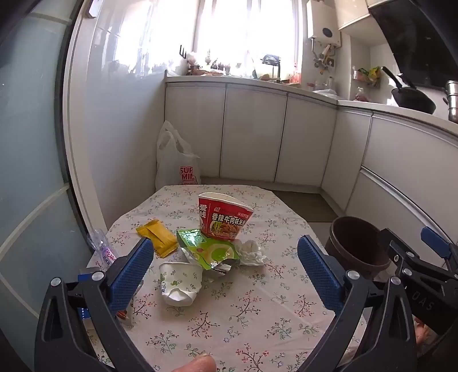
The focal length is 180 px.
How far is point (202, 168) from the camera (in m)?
1.224
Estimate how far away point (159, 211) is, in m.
0.534
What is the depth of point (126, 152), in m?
0.681
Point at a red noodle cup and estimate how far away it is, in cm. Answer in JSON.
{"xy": [223, 213], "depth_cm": 37.3}
